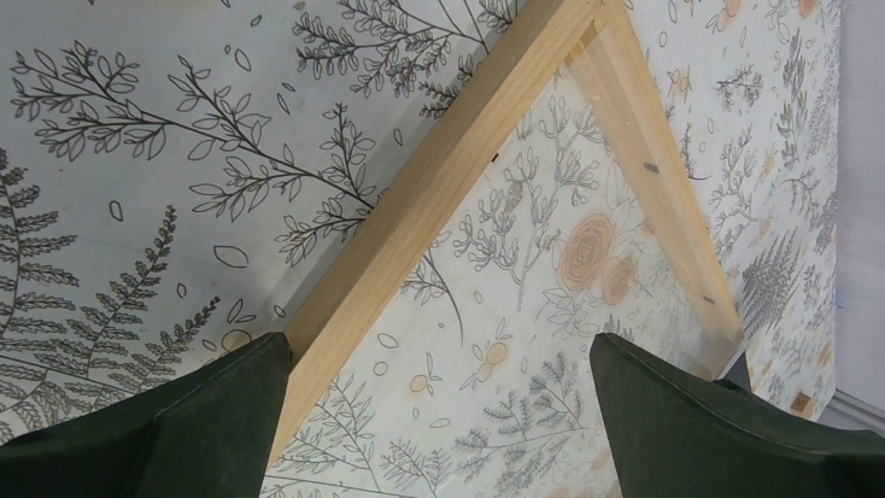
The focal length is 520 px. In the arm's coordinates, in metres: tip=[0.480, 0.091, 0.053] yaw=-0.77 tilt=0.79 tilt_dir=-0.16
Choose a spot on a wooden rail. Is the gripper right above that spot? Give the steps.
Wooden rail: at (456, 177)
Going straight down, the gripper lands at: (390, 302)
Gap right in the image ≈ 0.025 m
Gap up in the image ≈ 0.038 m
Image right, in the arm's axes = (cos(yaw), sin(yaw)) = (cos(-0.77), sin(-0.77)) = (0.718, -0.696)
Image up, in the arm's axes = (-sin(yaw), cos(yaw)) = (0.696, 0.718)
Move = gap right * image right + gap up * image up = 0.025 * (0.718, -0.696) + 0.038 * (0.696, 0.718) = (0.044, 0.010) m
Target = tip + move = (0.480, 0.091) + (0.044, 0.010) = (0.524, 0.101) m
Length of the move = sqrt(0.044^2 + 0.010^2) = 0.045 m
Lined up (within 0.02 m)? 0.045 >= 0.02, so no
